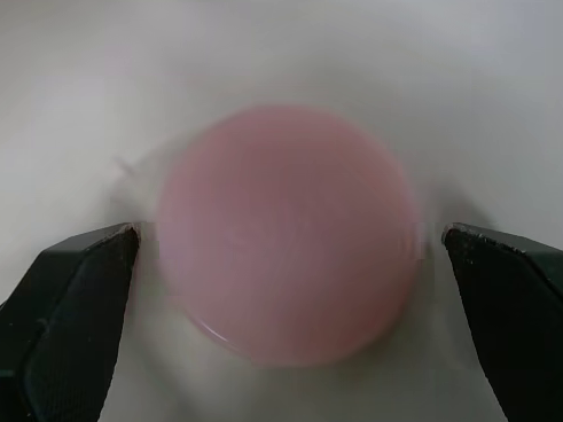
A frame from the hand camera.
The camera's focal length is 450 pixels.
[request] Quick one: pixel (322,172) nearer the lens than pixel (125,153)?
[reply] Yes.
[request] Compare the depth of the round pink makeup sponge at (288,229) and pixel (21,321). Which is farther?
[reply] The round pink makeup sponge at (288,229).
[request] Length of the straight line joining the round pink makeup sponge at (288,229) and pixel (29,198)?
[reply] 6.7 centimetres.
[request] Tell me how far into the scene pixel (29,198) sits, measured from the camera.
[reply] 10.7 centimetres.
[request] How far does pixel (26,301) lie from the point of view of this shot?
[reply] 6.2 centimetres.
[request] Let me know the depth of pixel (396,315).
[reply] 9.8 centimetres.
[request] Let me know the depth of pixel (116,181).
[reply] 10.9 centimetres.
